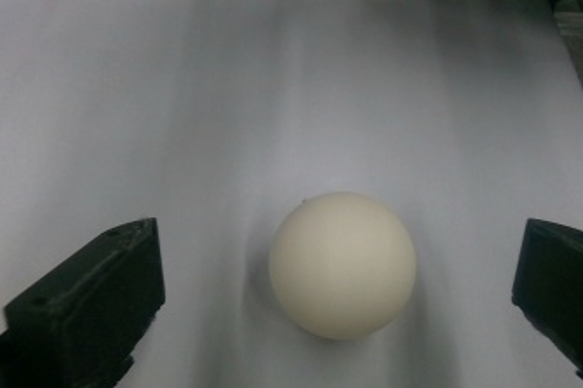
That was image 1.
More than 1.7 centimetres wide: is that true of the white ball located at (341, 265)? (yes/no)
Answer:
yes
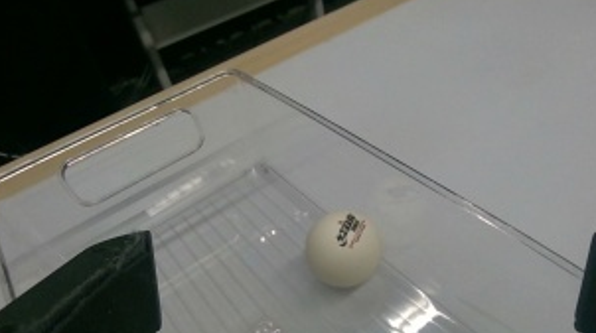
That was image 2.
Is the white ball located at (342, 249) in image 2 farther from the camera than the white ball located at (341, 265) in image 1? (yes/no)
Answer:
yes
